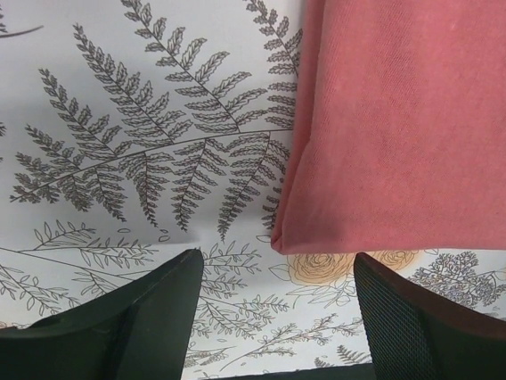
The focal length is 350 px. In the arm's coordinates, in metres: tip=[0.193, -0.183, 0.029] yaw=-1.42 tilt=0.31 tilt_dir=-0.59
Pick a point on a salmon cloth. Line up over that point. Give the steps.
Salmon cloth: pixel (432, 131)
Going straight down, the gripper lands at: (267, 234)
Offset right in the picture ≈ 0.061 m
Offset up in the picture ≈ 0.051 m
Picture right, in the arm's axes = (cos(yaw), sin(yaw)) = (cos(-1.42), sin(-1.42)) = (0.150, -0.989)
Picture up, in the arm's axes = (-sin(yaw), cos(yaw)) = (0.989, 0.150)
Move = offset right × picture right + offset up × picture up = 0.061 × (0.150, -0.989) + 0.051 × (0.989, 0.150) = (0.060, -0.053) m
New position = tip + move = (0.193, -0.183) + (0.060, -0.053) = (0.253, -0.236) m
Length of the move = √(0.060² + (-0.053)²) = 0.080 m
Lined up to begin with (within 0.02 m)? 0.080 ≥ 0.02, so no
